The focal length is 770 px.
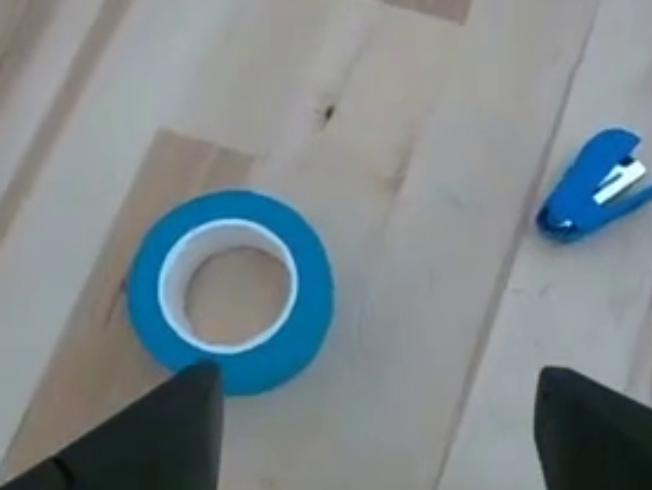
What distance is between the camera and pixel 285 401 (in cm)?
24.3

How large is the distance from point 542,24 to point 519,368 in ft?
0.41

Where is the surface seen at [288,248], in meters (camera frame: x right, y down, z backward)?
(-0.012, 0.001, -0.235)

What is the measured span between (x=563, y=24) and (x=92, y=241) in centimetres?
18.5

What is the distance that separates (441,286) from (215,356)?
78mm

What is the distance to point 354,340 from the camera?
24.8cm

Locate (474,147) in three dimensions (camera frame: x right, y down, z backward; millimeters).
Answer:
(51, -34, -266)

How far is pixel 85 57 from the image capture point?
0.29m

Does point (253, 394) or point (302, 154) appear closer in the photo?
point (253, 394)

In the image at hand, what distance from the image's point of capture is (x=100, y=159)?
10.80 inches

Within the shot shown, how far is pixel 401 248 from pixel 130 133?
4.20 inches

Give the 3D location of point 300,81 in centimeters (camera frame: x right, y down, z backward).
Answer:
(-1.0, -5.9, -27.9)

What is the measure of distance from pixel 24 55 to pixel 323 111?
11.8cm

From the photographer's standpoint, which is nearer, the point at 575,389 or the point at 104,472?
the point at 104,472

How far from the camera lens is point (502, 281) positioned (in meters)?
0.25

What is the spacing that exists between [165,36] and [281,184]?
7.6 centimetres

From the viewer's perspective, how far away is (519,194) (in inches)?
10.22

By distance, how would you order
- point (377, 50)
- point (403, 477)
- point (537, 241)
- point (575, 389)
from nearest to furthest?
point (575, 389) → point (403, 477) → point (537, 241) → point (377, 50)

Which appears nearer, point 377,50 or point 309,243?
point 309,243

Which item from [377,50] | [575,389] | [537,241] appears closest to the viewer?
[575,389]

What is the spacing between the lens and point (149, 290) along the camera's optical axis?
232mm

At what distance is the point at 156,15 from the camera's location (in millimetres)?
291

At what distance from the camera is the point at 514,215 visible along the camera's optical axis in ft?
0.84
